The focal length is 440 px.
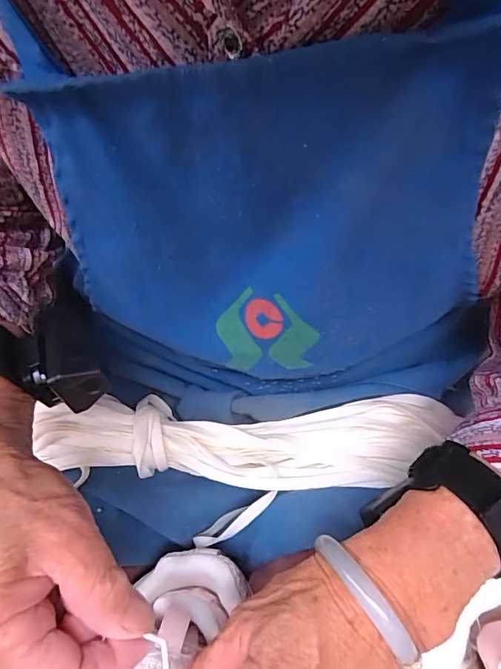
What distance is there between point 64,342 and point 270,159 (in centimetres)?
15.7

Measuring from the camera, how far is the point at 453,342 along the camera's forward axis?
0.33 meters

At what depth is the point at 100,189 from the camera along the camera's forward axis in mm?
229

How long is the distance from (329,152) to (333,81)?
1.11 inches

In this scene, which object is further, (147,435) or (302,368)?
(147,435)

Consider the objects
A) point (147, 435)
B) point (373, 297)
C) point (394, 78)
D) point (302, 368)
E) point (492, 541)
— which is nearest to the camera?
point (394, 78)

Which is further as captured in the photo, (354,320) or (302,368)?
(302,368)

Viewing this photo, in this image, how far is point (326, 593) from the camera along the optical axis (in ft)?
0.62

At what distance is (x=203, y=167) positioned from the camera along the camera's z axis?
0.675 ft

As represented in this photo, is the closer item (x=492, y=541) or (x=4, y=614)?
(x=4, y=614)

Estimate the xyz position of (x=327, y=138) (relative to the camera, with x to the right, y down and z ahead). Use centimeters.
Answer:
(3.3, -8.4, 18.6)

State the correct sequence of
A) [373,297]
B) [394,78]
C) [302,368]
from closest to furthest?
[394,78] → [373,297] → [302,368]

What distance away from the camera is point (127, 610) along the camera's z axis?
186 mm

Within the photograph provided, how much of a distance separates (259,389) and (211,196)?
16.7 cm

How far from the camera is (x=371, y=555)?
0.20 metres

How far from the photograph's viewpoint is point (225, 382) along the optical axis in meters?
0.34

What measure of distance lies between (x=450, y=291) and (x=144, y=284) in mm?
182

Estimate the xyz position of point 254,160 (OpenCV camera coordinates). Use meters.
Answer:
(0.002, -0.078, 0.196)

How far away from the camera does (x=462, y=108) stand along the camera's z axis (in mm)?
168

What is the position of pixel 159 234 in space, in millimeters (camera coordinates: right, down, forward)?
(-50, -55, 241)

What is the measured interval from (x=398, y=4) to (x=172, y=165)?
0.367ft

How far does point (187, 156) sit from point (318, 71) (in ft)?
0.22

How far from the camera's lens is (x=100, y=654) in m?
0.17
